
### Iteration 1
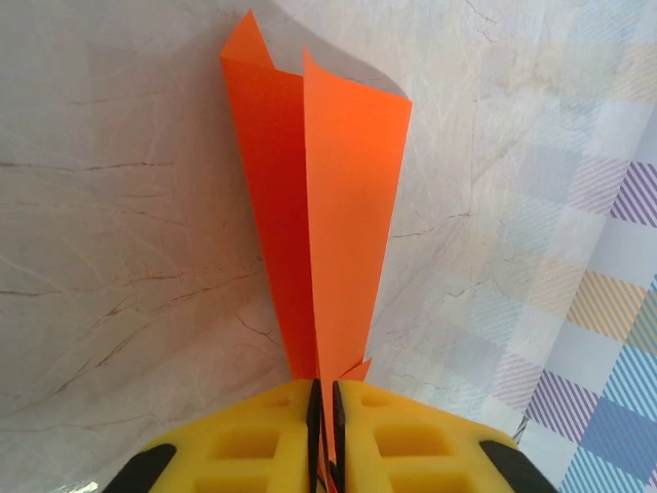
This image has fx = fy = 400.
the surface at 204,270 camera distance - 0.101 metres

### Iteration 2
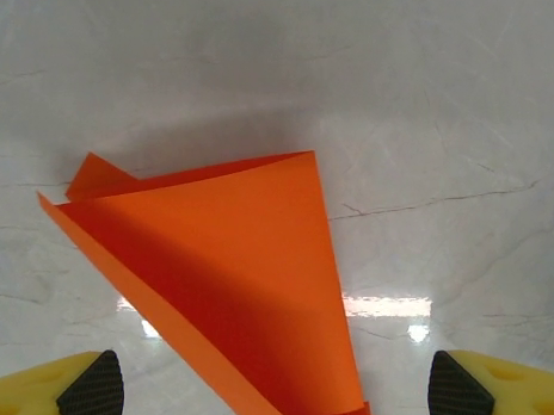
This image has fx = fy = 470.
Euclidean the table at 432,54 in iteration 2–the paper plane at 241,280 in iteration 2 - 0.093 metres
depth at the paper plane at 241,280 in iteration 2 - 0.151 metres
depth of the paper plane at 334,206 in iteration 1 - 0.113 metres
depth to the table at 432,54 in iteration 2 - 0.145 metres
